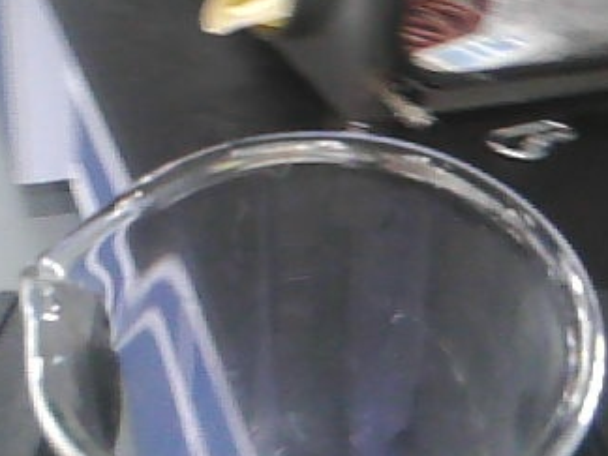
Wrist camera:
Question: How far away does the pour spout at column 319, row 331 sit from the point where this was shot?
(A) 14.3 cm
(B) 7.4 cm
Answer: A

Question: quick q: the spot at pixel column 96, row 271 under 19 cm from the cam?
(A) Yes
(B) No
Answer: A

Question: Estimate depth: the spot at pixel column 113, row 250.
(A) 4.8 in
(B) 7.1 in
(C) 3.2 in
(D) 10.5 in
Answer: A

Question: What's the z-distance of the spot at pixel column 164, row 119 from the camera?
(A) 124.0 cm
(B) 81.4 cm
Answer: B

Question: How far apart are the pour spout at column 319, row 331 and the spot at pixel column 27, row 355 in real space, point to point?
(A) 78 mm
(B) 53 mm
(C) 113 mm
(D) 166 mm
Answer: B

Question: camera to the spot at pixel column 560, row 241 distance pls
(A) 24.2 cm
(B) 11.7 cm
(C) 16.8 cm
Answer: B

